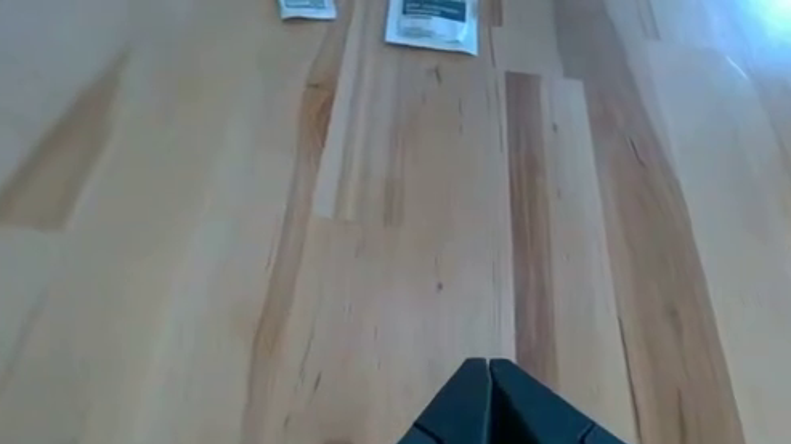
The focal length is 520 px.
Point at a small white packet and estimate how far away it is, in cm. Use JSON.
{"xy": [432, 24], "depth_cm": 29.7}
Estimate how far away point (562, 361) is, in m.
0.20
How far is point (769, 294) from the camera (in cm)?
23.2
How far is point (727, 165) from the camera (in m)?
0.27
